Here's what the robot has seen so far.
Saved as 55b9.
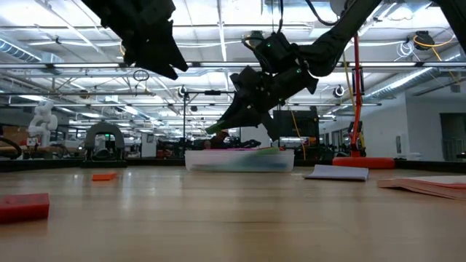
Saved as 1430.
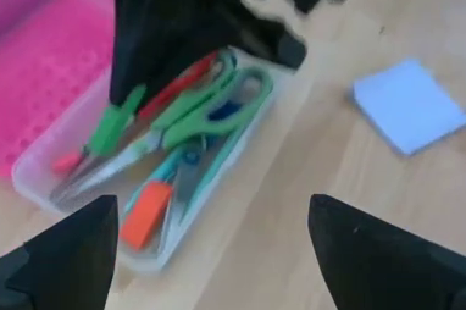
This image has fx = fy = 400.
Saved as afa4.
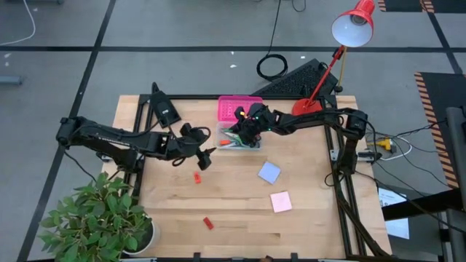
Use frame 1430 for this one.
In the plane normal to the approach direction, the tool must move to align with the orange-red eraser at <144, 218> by 4 cm to the left and 9 cm down.
